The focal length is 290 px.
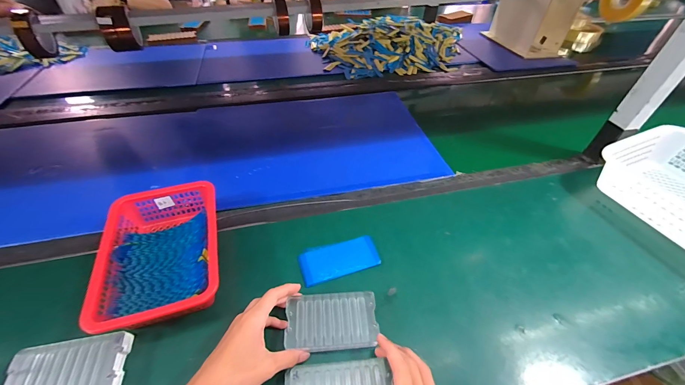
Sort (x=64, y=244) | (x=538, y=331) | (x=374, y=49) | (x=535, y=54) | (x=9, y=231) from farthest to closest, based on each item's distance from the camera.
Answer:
(x=535, y=54) > (x=374, y=49) > (x=9, y=231) > (x=64, y=244) > (x=538, y=331)

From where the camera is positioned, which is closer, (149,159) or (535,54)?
(149,159)

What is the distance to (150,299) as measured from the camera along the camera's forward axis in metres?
0.37

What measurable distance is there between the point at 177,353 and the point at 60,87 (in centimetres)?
89.7

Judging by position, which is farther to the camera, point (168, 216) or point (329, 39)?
point (329, 39)

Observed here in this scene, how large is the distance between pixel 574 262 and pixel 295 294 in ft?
1.51

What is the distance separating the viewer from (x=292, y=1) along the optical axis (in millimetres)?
1535

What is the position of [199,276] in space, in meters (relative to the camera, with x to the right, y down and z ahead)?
(-0.188, 0.110, 0.385)

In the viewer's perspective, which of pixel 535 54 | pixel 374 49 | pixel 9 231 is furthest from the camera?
pixel 535 54

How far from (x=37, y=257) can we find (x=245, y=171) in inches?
13.60

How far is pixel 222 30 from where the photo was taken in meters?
1.38

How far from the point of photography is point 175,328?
1.308 feet

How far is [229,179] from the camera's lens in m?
0.59

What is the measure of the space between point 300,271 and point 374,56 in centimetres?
83.1

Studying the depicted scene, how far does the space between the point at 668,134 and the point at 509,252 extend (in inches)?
19.57

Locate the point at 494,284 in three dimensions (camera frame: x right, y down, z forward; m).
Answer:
(0.236, 0.143, 0.456)

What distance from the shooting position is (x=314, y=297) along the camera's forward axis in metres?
0.41

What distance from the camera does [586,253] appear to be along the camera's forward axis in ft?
1.65

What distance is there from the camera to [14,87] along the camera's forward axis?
761mm

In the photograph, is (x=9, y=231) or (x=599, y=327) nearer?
(x=599, y=327)

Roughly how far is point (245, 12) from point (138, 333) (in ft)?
4.65

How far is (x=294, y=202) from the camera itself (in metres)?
0.56

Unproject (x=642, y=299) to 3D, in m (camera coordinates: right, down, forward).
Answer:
(0.457, 0.163, 0.445)
